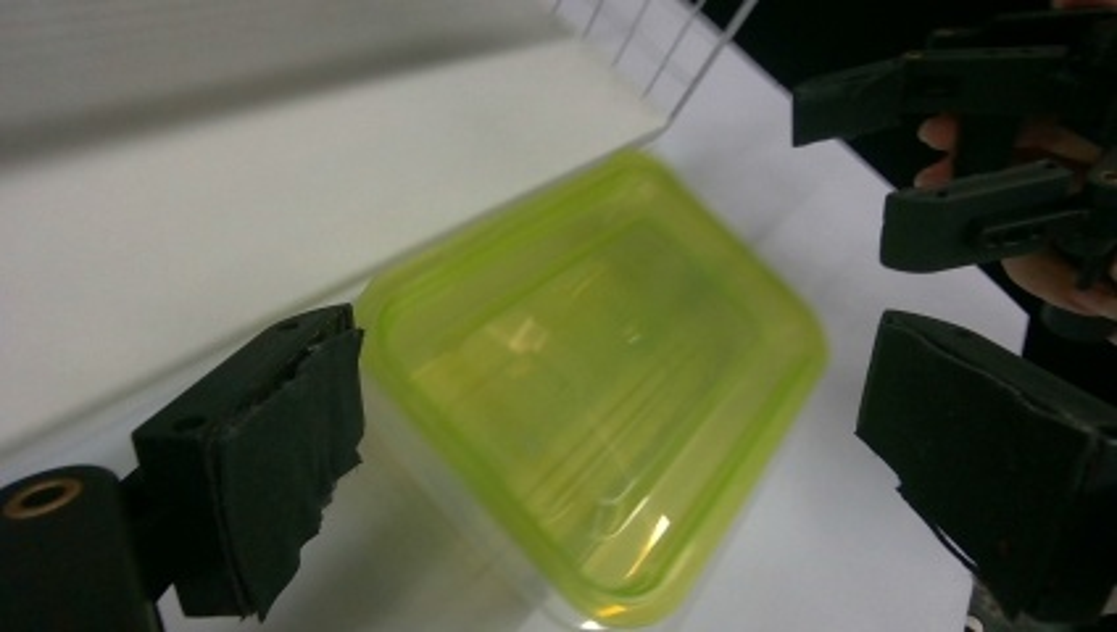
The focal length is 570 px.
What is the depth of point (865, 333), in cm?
31.4
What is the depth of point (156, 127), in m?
0.19
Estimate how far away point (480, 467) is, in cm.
13.5
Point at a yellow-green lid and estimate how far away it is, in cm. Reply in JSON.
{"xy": [594, 351], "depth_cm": 23.0}
